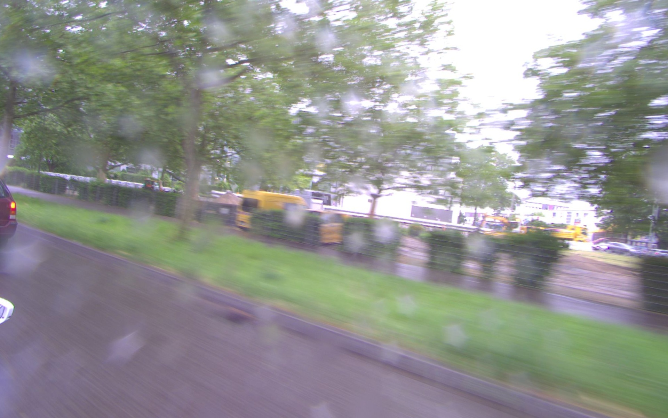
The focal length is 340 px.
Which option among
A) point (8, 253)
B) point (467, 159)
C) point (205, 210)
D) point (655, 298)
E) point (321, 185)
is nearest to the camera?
point (8, 253)

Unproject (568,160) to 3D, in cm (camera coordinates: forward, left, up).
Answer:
(1352, -919, 219)

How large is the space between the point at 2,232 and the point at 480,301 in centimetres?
886

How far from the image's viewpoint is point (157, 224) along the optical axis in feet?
41.0

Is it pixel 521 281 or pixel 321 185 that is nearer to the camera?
pixel 521 281

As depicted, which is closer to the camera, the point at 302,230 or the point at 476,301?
the point at 476,301

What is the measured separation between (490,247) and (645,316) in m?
4.30

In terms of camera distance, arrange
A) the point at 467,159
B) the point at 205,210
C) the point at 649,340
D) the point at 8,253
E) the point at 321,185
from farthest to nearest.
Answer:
the point at 321,185
the point at 205,210
the point at 467,159
the point at 8,253
the point at 649,340

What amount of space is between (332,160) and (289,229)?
6.19 m

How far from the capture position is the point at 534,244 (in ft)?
36.5

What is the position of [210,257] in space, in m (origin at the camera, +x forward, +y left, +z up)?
(7.83, 2.85, -0.87)

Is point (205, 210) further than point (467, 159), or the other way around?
point (205, 210)

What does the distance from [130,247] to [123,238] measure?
1.03m

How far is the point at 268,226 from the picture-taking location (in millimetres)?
17219

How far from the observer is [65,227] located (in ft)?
29.8

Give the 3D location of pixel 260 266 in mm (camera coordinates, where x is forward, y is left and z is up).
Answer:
(7853, 1722, -1060)

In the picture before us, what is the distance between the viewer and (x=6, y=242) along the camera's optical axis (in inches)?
212

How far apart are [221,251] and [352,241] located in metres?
7.24

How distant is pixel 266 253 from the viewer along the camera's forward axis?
9.42 metres

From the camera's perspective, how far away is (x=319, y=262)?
9.05m

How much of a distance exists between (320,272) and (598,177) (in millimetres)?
8598

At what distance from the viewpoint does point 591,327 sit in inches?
255

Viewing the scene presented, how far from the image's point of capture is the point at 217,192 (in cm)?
5874
